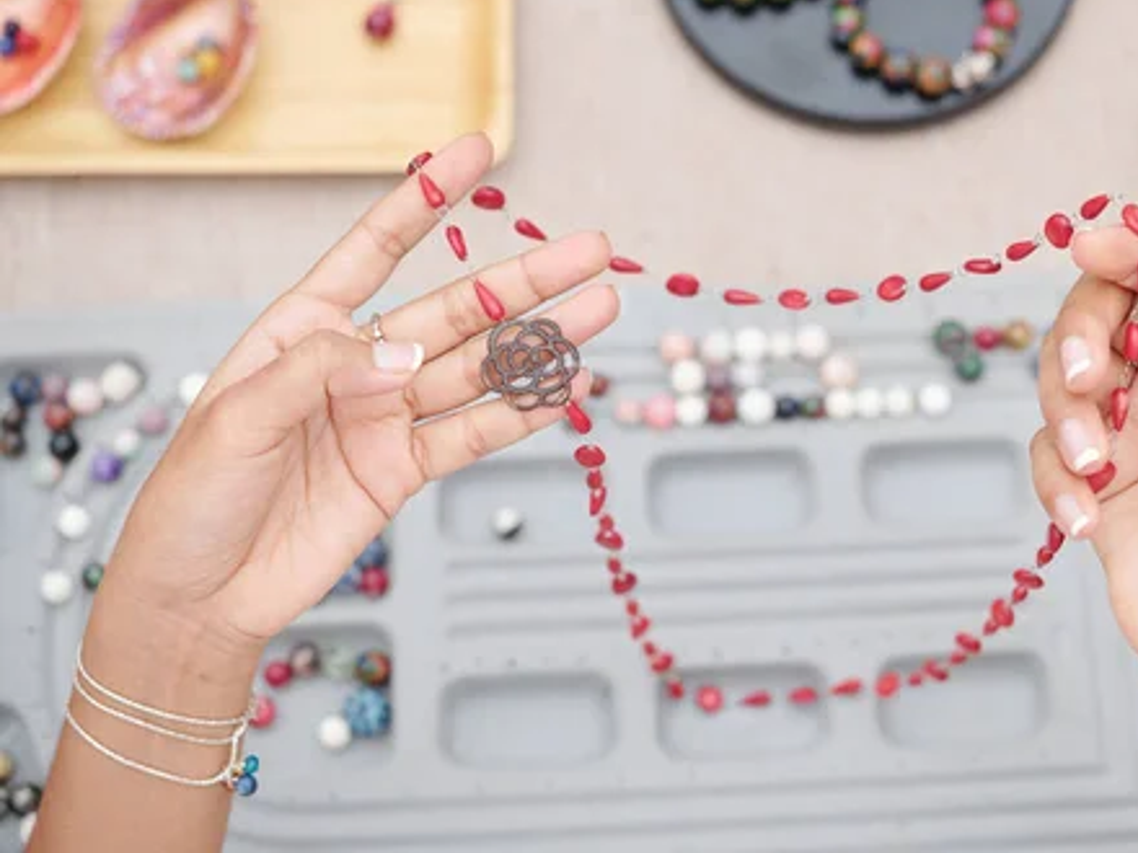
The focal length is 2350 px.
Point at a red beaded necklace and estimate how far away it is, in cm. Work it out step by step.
Location: (803, 303)
Edge pixels: (575, 432), (1123, 427)
Span in pixels = sqrt((1123 - 575)^2 + (432 - 427)^2) = 548 px
Real span ≈ 16.4 cm
Distance = focal length * real span / span in pixels = 2350 * 16.4 / 548 = 70.3 cm
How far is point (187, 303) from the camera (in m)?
0.758
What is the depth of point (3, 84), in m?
0.769
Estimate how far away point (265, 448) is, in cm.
58.3
